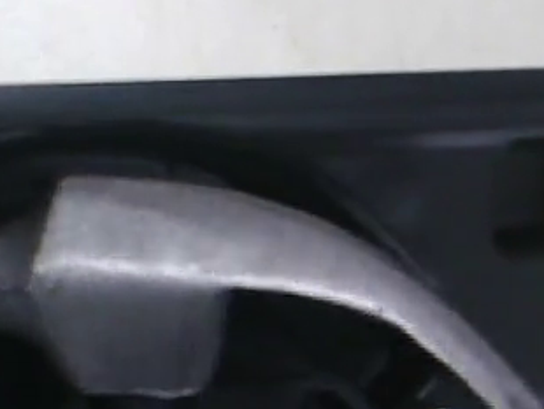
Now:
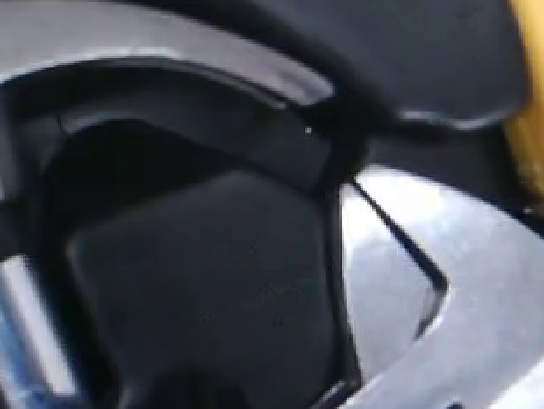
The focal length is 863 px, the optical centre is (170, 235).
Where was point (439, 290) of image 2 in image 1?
out of view
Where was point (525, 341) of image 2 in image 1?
out of view
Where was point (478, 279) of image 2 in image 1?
out of view
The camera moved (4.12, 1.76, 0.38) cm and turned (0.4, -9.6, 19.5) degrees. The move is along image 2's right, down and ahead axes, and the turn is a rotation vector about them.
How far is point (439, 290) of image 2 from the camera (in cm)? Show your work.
Match in image 1: out of view, so can't triangulate
Depth ≈ 12.1 cm
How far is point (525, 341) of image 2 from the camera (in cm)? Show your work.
Match in image 1: out of view, so can't triangulate
Depth ≈ 12.2 cm
